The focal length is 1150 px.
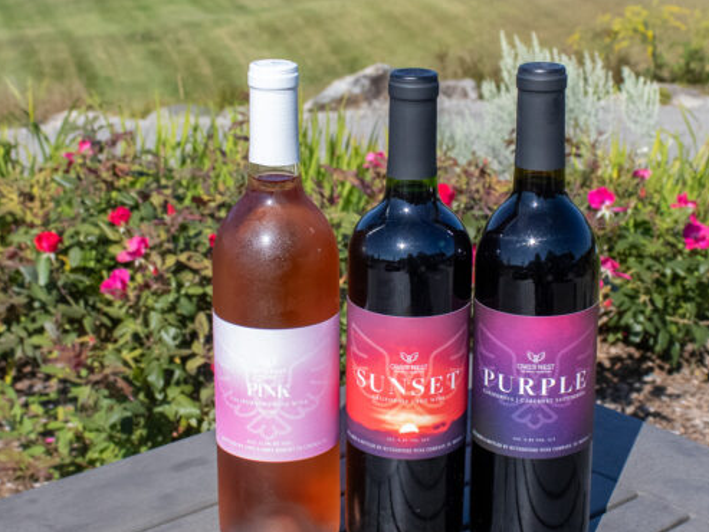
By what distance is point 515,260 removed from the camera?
1346 millimetres

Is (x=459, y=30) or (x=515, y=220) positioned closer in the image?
(x=515, y=220)

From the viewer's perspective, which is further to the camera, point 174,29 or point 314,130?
point 174,29

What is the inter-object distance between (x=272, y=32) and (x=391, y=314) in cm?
2715

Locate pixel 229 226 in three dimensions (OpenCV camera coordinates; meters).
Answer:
(-0.15, -0.05, 1.37)

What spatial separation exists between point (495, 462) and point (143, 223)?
2.30m

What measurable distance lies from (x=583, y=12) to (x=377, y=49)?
610 centimetres

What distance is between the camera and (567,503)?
144 centimetres

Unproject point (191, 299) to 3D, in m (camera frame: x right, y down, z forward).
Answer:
(-0.48, 0.10, 3.43)

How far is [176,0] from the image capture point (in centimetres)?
3584

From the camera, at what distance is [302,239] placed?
53.6 inches

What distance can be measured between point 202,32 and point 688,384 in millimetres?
25877

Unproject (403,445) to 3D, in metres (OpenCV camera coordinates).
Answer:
(0.06, 0.22, 1.40)

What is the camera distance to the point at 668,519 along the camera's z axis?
1.59m

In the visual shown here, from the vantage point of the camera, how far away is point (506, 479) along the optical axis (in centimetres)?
143

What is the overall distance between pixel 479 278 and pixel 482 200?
2.65 metres

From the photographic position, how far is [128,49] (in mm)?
27094

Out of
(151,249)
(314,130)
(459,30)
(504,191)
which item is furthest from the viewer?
(459,30)

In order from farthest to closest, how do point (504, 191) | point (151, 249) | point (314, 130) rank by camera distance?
1. point (314, 130)
2. point (504, 191)
3. point (151, 249)

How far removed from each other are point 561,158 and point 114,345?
238 centimetres

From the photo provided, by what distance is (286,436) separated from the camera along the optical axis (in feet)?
4.58

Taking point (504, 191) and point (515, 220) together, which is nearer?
point (515, 220)

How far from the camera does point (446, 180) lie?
429 cm
